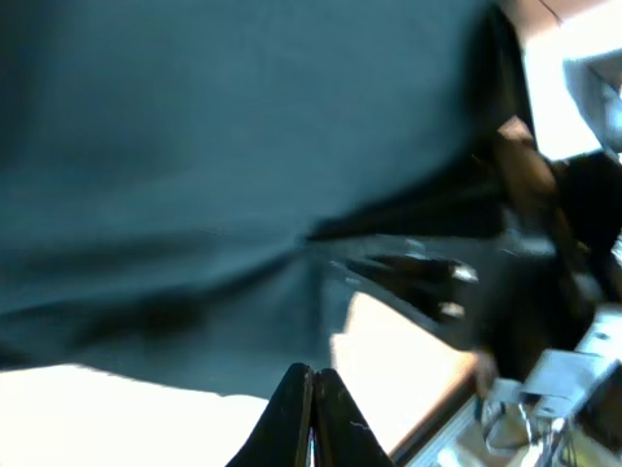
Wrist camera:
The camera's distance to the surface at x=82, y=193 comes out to 13.0 cm.
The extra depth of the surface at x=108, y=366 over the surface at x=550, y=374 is 2.8 cm.
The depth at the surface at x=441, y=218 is 15.6 cm.
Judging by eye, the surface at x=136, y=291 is 15.8 cm from the camera.
